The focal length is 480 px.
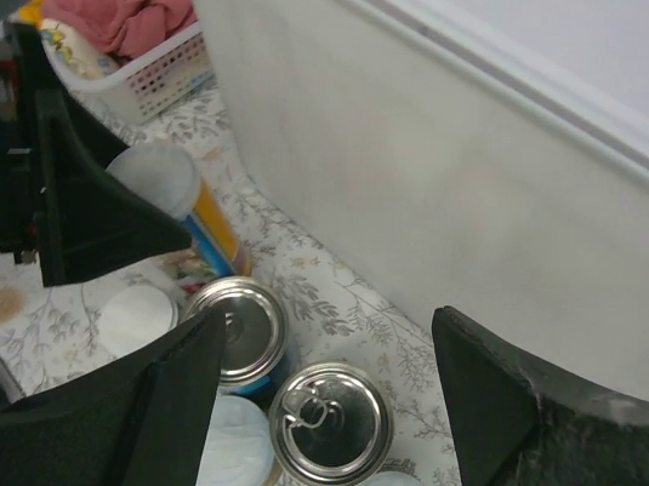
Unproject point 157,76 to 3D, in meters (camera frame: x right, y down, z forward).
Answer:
(-0.185, -0.184, 0.531)

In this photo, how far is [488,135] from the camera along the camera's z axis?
0.22 metres

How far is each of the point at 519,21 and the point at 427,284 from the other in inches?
8.37

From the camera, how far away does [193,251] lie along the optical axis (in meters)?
0.32

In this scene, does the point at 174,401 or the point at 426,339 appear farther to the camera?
the point at 426,339

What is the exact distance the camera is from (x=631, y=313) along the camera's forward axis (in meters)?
0.22

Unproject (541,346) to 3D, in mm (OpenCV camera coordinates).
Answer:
(144, 68, 309)

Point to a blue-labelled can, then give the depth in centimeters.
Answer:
(330,411), 32.5 centimeters

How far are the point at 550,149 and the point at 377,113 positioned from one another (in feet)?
0.33

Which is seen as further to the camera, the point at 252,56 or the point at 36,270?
the point at 36,270

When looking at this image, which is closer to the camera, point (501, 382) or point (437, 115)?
point (501, 382)

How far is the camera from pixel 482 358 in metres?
0.10

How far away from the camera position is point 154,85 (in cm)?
54.1

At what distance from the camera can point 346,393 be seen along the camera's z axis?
1.081ft

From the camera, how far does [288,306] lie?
0.47 m

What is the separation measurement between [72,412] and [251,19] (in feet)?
0.92

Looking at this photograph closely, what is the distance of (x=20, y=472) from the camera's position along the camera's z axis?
5.3 centimetres

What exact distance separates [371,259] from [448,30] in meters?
0.25
